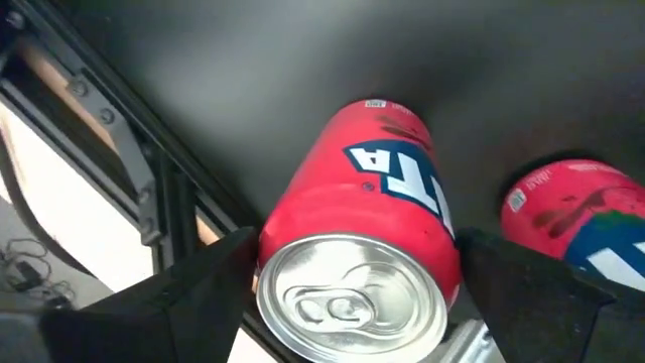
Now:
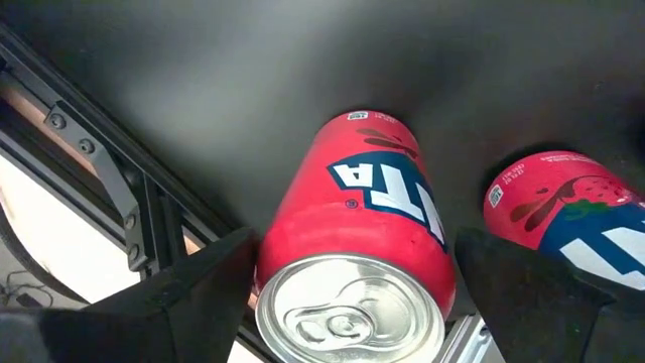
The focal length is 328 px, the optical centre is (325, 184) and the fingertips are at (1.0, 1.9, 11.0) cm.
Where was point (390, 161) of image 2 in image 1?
[406, 151]
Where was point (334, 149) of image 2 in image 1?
[350, 133]
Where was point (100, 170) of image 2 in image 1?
[118, 142]
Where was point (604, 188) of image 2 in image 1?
[634, 200]
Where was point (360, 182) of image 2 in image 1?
[377, 166]
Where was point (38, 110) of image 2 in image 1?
[61, 76]
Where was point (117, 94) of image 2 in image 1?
[138, 67]
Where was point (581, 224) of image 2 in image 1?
[610, 234]
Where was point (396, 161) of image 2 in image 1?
[412, 152]
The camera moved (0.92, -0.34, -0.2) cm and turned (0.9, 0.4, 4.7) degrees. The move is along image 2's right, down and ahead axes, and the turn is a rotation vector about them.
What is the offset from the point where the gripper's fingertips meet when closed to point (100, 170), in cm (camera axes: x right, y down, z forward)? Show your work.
In image 1: (118, 142)
Lens distortion: small
Without the rotation = (118, 142) rotated by (-0.9, -0.4, -4.7) degrees = (113, 164)
Parallax in x = 113 - 100 = 13 px
Pixels from centre = 113 - 325 = -212 px
Depth = (focal length · move right - pixels from centre · move ahead) / parallax = (328 · 0.92 - (-212) · (-0.2)) / 13 = (301.76 - 42.4) / 13 = 259.36 / 13 = 20.0 cm
Right of the camera ≈ -13.9 cm
Down from the camera ≈ -0.8 cm
From the fingertips = (right, down, depth) - fingertips = (-13.9, -0.8, 20.0) - (1.0, 1.9, 11.0) = (-14.9, -2.7, 9.0) cm
Between the fingers? no
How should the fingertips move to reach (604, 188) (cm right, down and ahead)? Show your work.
In image 1: (634, 200)
Lens distortion: small
Without the rotation = (634, 200) rotated by (-0.9, -0.4, -4.7) degrees = (630, 180)
Parallax in x = 630 - 604 = 26 px
Pixels from centre = 630 - 325 = 305 px
Depth = (focal length · move right - pixels from centre · move ahead) / parallax = (328 · 0.92 - 305 · (-0.2)) / 26 = (301.76 - (-61)) / 26 = 362.76 / 26 = 14.0 cm
Right of the camera ≈ 12.1 cm
Down from the camera ≈ 0.2 cm
From the fingertips = (right, down, depth) - fingertips = (12.1, 0.2, 14.0) - (1.0, 1.9, 11.0) = (11.1, -1.7, 3.0) cm
Between the fingers? no
